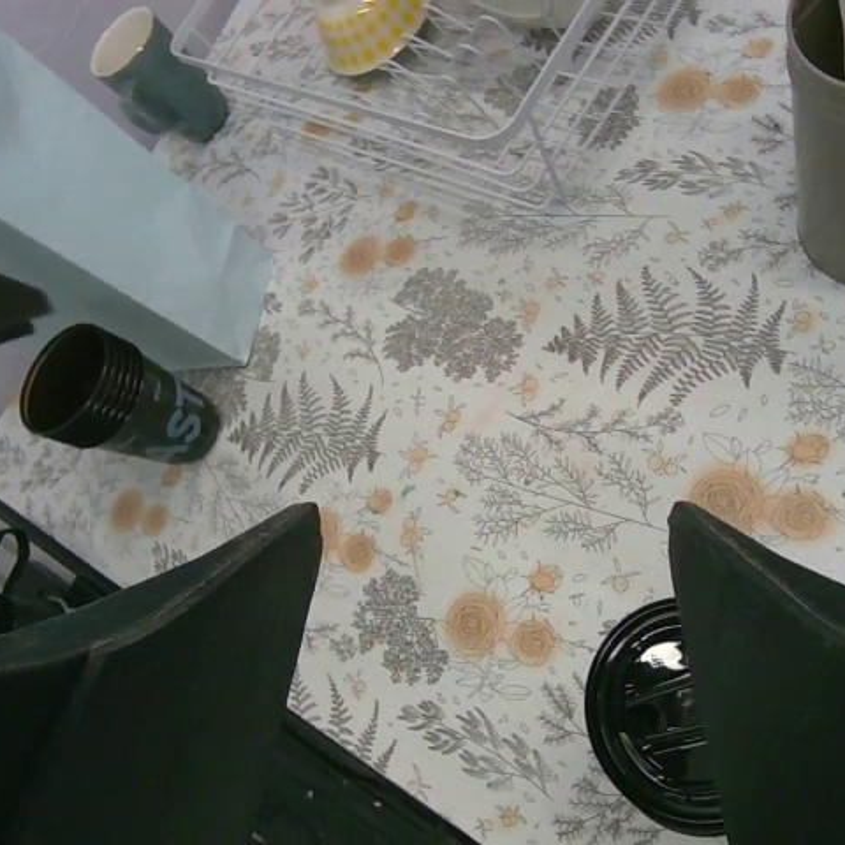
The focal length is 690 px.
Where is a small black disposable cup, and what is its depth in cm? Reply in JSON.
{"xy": [94, 395], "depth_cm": 47.9}
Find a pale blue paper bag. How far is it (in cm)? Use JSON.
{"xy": [53, 201], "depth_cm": 44.9}
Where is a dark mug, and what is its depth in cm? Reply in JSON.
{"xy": [168, 95], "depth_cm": 67.8}
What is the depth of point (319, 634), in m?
0.48
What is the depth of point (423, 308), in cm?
54.2
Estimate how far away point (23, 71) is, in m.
0.43
